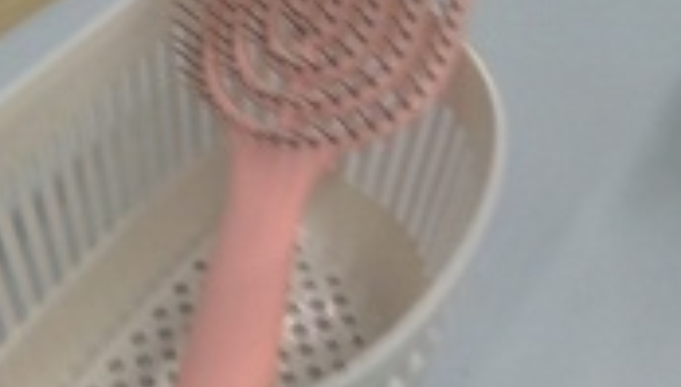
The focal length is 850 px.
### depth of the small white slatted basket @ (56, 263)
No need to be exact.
Approx. 9 inches.

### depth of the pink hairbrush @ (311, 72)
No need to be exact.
Approx. 9 inches.

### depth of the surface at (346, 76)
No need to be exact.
Approx. 9 inches.

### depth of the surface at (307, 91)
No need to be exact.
Approx. 9 inches.

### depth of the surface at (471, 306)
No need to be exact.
Approx. 12 inches.

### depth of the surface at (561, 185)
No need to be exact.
Approx. 14 inches.

